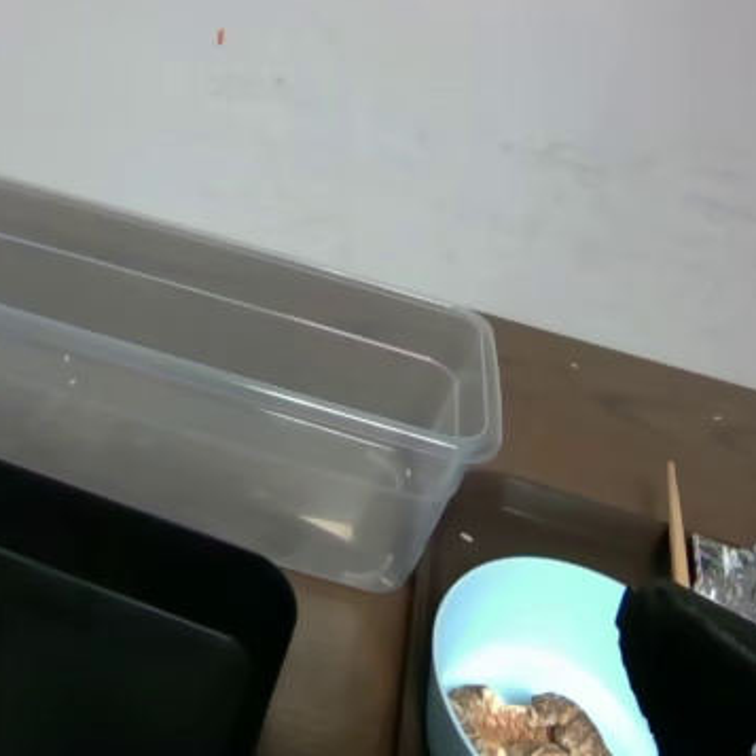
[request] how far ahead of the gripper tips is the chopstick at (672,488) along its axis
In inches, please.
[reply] 10.1 inches ahead.
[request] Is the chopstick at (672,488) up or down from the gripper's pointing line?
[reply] Move down.
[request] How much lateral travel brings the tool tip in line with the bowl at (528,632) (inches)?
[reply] Estimate: 3.9 inches right.
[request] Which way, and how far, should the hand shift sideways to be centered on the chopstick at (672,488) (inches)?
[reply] Approximately 8.5 inches right.
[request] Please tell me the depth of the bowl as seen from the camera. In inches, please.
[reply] It's roughly 11.5 inches from the lens.
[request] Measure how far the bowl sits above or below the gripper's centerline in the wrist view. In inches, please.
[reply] About 6.1 inches down.
